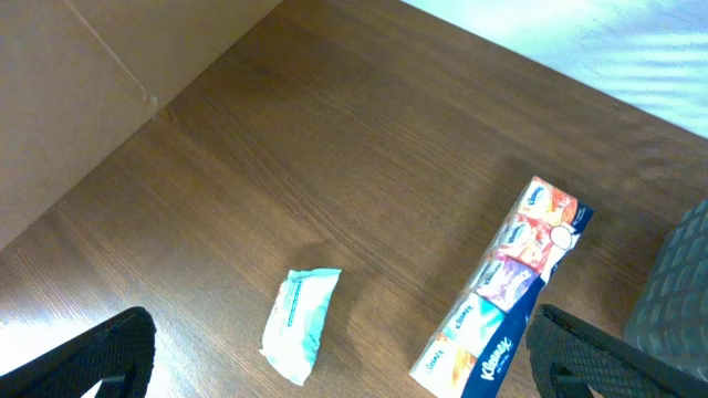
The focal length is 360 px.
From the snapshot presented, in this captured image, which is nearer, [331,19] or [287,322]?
[287,322]

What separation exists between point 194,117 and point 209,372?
0.38 meters

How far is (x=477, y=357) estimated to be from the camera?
0.35 m

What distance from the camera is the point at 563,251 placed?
0.38 m

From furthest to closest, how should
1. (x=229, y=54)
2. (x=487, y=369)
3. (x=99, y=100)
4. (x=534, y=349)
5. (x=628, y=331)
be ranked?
(x=229, y=54)
(x=99, y=100)
(x=628, y=331)
(x=487, y=369)
(x=534, y=349)

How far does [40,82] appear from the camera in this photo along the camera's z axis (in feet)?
1.40

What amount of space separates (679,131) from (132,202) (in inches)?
30.72

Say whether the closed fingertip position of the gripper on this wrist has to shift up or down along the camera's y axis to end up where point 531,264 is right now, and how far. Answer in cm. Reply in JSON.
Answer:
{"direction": "down", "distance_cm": 3.4}

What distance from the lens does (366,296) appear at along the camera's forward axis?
17.18 inches

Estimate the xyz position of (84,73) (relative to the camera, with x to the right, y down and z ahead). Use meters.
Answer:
(-0.350, -0.164, 0.460)

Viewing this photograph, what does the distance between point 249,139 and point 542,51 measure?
1.534 feet

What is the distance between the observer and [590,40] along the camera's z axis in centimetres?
49.0

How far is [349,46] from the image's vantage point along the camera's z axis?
0.60 meters

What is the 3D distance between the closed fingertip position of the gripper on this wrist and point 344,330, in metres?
0.35

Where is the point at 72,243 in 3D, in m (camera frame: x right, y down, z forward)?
(-0.394, 0.061, 0.495)

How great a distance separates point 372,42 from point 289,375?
20.27 inches

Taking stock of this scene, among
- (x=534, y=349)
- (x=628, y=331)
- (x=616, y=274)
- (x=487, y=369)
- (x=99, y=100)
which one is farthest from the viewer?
(x=99, y=100)

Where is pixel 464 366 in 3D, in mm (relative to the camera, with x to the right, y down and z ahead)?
(106, 162, 347)

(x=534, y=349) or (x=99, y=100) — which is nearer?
(x=534, y=349)

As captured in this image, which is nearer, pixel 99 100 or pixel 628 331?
pixel 628 331

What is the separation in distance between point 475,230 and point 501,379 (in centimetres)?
17.8

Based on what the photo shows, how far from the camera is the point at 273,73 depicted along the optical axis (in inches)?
23.33

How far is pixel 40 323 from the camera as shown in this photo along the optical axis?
45.3 centimetres

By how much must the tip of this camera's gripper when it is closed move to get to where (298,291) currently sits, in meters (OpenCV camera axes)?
(-0.062, 0.068, 0.304)

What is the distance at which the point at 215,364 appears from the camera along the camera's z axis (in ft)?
1.37

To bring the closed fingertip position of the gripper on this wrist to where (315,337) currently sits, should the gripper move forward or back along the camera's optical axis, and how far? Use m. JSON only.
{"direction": "forward", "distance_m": 0.298}

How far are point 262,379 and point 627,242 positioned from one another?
1.537 feet
